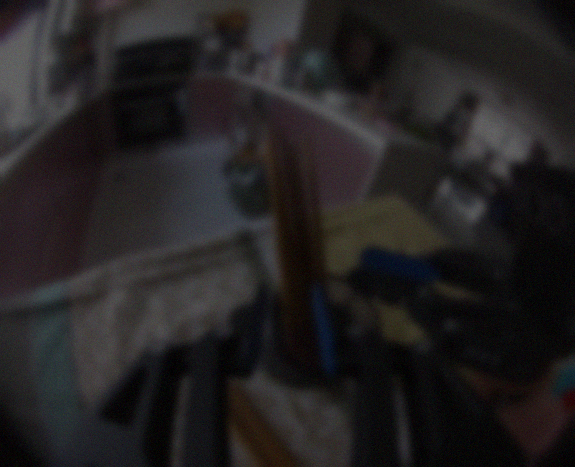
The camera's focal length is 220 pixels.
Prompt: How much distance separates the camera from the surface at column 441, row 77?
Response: roughly 3490 millimeters

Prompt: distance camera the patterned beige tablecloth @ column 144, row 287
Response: roughly 227 millimeters

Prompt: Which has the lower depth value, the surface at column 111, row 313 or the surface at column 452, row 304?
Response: the surface at column 452, row 304

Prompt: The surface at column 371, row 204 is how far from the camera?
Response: roughly 464 millimeters

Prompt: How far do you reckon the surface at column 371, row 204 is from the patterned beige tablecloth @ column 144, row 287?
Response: roughly 451 millimeters

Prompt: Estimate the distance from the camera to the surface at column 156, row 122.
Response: roughly 1707 millimeters

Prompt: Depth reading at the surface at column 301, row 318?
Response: roughly 166 millimeters

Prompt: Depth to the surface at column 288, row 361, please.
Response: roughly 129 millimeters

